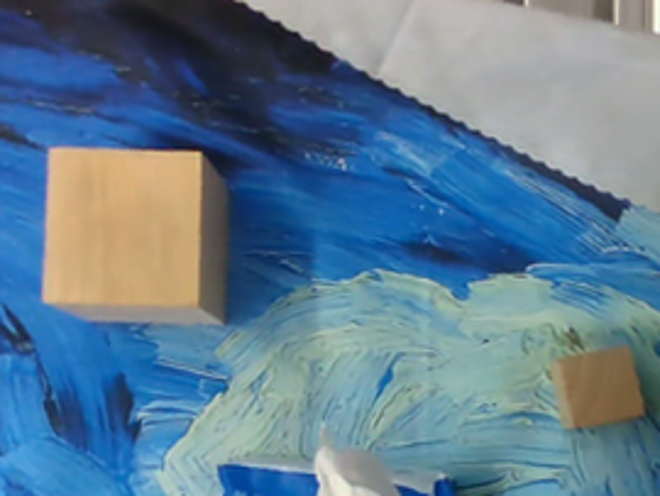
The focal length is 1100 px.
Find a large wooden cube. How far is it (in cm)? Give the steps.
Location: (135, 201)
Opposite edges: (47, 235), (226, 235)
Span in pixels = 226 − 47 = 179 px
Real span ≈ 6.7 cm
Distance = focal length × real span / span in pixels = 1100 × 6.7 / 179 = 41.2 cm
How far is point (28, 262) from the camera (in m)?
0.461
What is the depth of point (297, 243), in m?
0.464
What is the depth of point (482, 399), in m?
0.459
